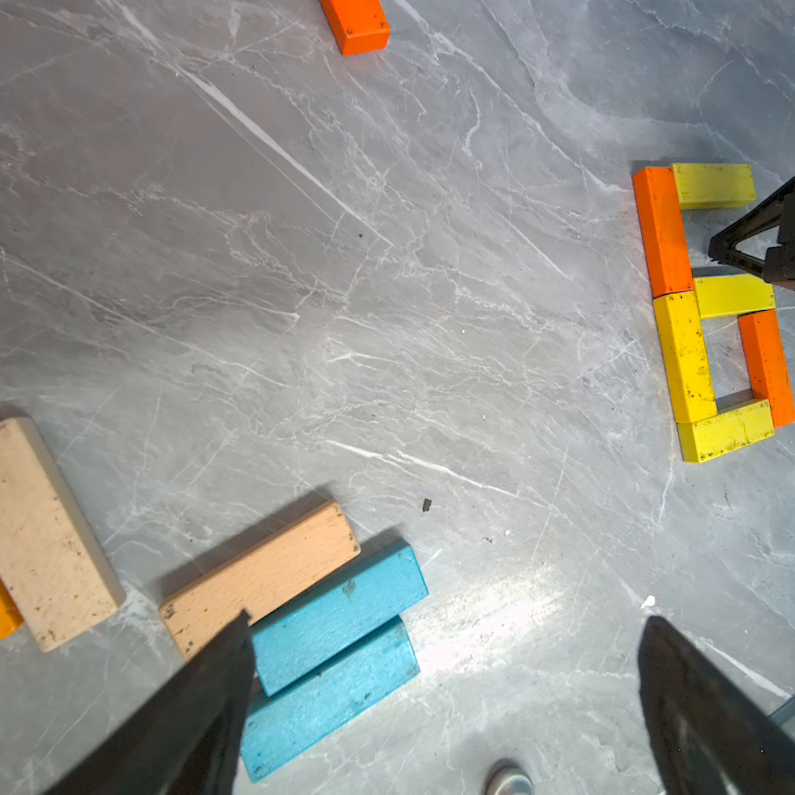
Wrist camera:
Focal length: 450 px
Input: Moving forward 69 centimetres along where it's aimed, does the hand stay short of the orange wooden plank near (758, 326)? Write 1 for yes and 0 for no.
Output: 0
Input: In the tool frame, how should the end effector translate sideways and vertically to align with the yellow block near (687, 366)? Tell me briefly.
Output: You'd move 17.6 centimetres to the right and 4.6 centimetres down.
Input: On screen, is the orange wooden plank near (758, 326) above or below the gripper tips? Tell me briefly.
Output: The orange wooden plank near (758, 326) appears above the gripper tips in the image.
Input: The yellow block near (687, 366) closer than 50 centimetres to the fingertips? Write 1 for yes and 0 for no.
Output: 1
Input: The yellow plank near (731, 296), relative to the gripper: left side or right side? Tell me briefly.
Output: Going by the photo, right.
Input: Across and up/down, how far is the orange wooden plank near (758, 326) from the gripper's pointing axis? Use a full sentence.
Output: It's 25.2 centimetres to the right and 3.3 centimetres down in the gripper's frame.
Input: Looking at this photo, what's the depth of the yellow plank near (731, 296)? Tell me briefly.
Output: Close to 35.4 centimetres.
